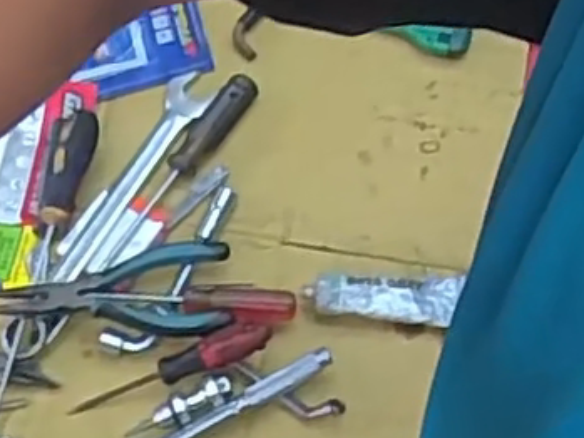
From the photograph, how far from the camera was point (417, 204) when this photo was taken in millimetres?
847

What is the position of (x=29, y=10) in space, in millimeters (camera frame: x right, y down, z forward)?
(-72, -57, 279)

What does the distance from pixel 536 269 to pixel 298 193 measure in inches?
21.29

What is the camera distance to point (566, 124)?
0.292 m

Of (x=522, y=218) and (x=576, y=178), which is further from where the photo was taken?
(x=522, y=218)

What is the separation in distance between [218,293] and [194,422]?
99 millimetres

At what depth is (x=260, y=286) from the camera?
81.8 cm

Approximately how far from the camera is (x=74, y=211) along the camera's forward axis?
0.842 m

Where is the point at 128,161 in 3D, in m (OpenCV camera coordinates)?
(-0.137, -0.048, 0.856)

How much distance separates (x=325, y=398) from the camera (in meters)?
0.785

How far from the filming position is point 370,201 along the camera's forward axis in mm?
848

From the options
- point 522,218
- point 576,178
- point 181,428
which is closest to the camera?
point 576,178

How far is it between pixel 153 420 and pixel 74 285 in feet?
0.390

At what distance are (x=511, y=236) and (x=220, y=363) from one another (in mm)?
471

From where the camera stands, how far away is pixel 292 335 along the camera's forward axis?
79.7 centimetres

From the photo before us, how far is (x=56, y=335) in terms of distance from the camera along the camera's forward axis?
2.617 ft

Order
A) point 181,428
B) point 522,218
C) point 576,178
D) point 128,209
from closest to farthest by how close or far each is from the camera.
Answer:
point 576,178, point 522,218, point 181,428, point 128,209

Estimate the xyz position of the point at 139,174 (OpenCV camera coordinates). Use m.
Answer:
(-0.127, -0.037, 0.855)

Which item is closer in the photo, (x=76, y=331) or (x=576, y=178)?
(x=576, y=178)

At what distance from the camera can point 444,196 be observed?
85.1 centimetres

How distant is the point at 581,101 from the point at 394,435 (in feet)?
1.714

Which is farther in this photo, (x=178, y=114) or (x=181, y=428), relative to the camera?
(x=178, y=114)

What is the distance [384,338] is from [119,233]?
8.94 inches
